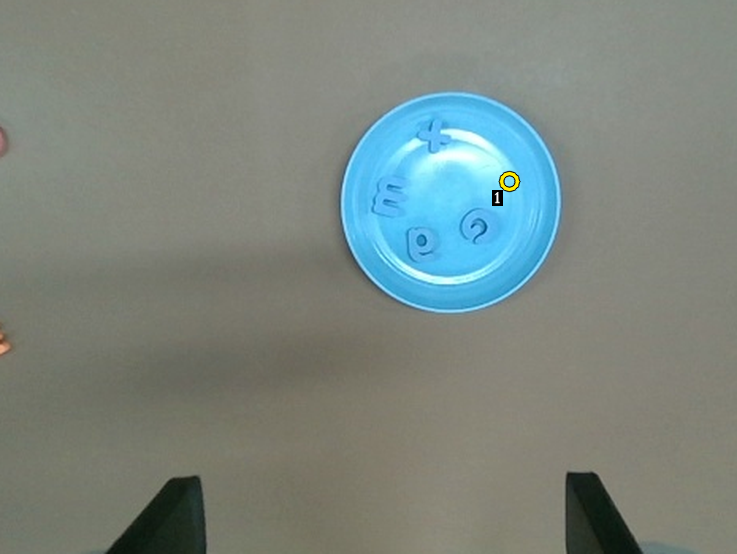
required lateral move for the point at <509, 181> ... right
